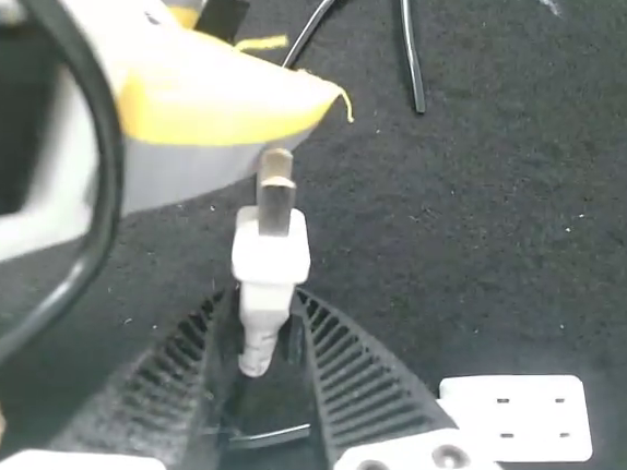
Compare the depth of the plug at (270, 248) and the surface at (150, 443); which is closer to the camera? surface at (150, 443)
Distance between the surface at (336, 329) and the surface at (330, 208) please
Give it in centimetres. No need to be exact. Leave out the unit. 11
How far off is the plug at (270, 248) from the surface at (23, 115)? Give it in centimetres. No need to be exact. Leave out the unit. 5
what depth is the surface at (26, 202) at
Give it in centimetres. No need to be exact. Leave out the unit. 8
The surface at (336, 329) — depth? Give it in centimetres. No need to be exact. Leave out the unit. 11
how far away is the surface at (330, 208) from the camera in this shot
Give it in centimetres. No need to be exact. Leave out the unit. 22
